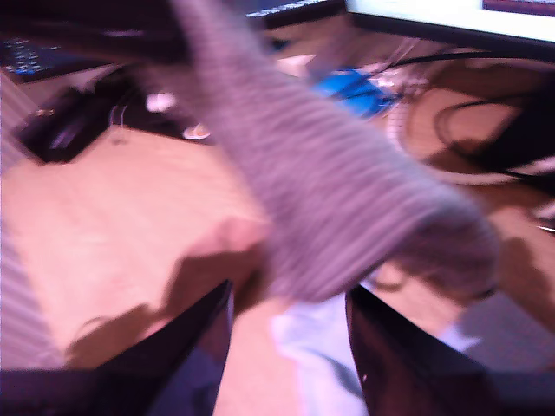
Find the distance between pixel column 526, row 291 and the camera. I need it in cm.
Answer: 31.5cm
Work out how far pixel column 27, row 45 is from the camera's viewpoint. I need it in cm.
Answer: 66.7cm
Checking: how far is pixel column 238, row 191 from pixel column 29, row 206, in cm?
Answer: 44.2cm
